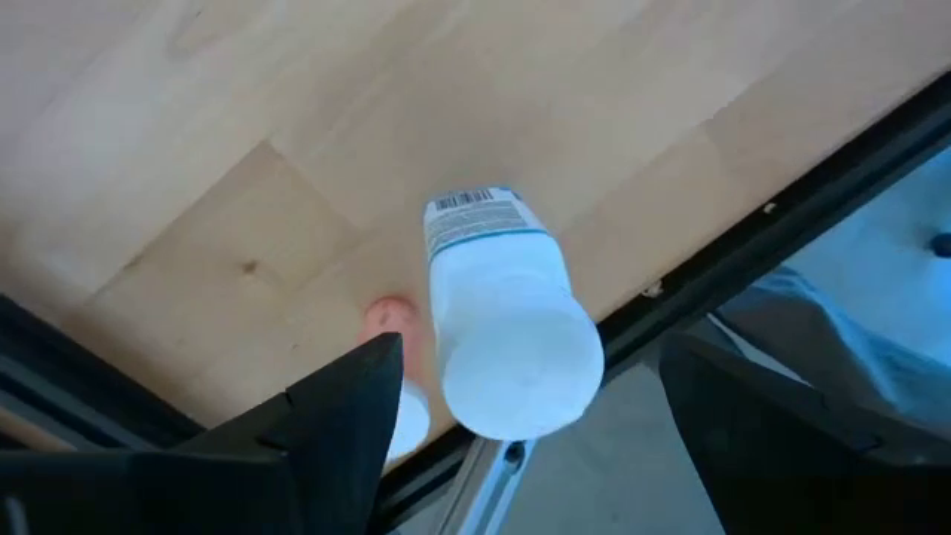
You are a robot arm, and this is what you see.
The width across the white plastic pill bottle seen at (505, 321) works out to 4 cm.
